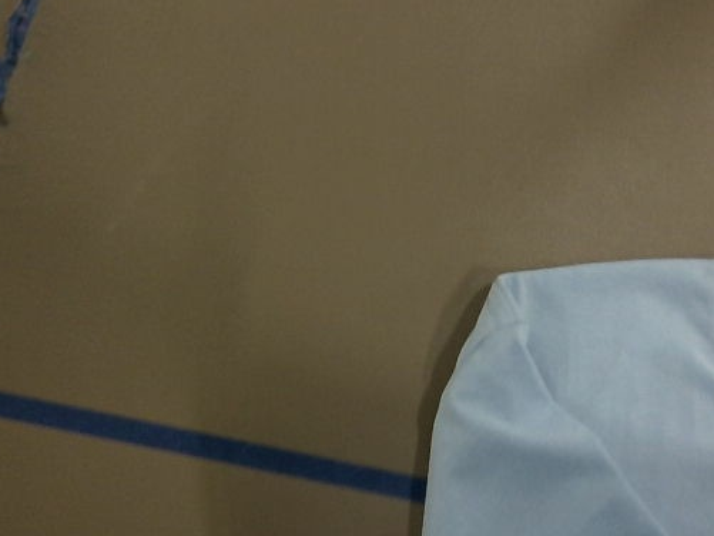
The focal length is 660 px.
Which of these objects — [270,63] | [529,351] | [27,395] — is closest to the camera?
[27,395]

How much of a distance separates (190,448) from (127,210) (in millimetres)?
106

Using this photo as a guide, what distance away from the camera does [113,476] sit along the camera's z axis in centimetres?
25.9

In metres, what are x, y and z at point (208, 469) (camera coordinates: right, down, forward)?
(-0.060, 0.082, 0.265)

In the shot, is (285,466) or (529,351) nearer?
(285,466)

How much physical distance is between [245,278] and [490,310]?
0.359 ft

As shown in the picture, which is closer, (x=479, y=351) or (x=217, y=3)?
(x=479, y=351)

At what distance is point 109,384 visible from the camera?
0.880 ft

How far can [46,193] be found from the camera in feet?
0.94

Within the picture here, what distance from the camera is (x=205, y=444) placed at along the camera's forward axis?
0.27 m

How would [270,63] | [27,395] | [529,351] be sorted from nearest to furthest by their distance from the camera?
[27,395]
[529,351]
[270,63]

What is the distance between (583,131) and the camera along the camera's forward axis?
0.33 metres

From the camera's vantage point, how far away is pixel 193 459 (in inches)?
10.45

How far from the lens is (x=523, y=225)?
315 millimetres

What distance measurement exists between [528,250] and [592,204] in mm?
41

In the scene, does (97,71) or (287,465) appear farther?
(97,71)

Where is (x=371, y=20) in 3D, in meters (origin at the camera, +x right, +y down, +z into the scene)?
(0.007, -0.121, 0.331)

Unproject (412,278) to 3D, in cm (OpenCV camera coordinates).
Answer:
(2.5, 0.5, 30.0)

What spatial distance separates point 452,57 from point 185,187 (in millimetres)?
145

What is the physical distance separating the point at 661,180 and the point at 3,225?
12.04 inches

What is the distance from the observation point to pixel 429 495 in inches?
10.74

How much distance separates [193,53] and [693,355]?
0.27m

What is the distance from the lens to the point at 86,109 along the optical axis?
0.977ft
